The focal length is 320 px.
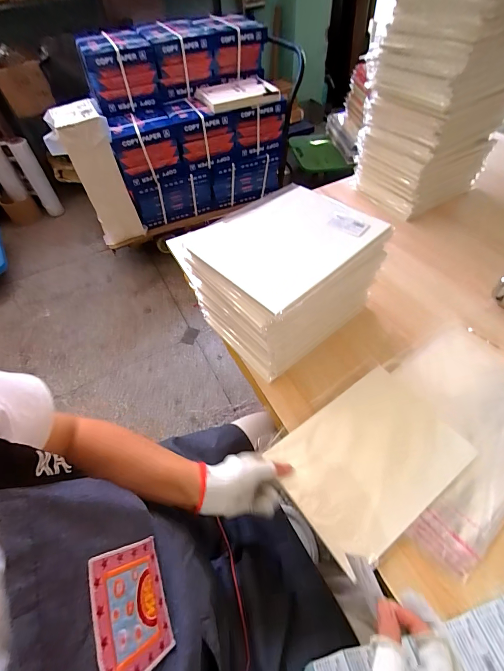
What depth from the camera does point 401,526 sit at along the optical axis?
0.42 meters

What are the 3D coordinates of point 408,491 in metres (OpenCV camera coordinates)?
(0.220, 0.219, 0.444)

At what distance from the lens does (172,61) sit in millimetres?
1559

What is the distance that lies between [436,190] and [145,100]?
148.3 cm

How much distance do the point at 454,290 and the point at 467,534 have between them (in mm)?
469

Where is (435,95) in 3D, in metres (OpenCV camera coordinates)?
(0.346, -0.452, 0.596)

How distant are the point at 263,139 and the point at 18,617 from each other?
2024mm

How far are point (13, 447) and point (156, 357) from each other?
138.7 cm

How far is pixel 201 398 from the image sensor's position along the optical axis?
1.43 m

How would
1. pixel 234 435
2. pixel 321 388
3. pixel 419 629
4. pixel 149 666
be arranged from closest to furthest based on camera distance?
pixel 149 666
pixel 419 629
pixel 321 388
pixel 234 435

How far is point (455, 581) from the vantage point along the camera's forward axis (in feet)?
1.26

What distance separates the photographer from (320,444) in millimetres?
484

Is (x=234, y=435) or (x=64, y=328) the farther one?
(x=64, y=328)

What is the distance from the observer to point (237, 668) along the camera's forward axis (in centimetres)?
38.1

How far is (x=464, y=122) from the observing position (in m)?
0.63

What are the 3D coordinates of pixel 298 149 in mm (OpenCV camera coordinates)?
(344, -1374, 2343)

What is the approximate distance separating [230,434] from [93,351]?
1.31m

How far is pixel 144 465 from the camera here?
401mm

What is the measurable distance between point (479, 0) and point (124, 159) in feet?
4.75

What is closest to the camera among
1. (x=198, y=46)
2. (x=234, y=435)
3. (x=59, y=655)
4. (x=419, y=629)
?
(x=59, y=655)

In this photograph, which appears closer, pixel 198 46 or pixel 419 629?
pixel 419 629

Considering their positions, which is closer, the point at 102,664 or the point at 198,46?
the point at 102,664

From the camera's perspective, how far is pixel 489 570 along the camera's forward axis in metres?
0.39
